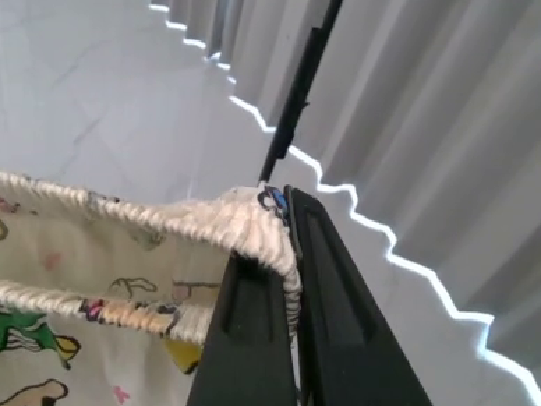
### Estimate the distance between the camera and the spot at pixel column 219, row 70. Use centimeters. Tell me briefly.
Depth: 196 centimetres.

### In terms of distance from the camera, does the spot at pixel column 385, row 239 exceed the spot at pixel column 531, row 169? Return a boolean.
True

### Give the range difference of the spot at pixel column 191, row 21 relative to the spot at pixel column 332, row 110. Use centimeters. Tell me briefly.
Something like 56 centimetres.

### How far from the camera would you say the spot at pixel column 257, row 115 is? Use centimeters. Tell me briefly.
About 181 centimetres.

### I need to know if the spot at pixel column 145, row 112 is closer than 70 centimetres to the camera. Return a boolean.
False

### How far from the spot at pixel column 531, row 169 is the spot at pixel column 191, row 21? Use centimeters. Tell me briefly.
Estimated: 157 centimetres.

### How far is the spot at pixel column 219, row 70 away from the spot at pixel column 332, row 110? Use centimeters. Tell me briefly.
Around 68 centimetres, point to point.

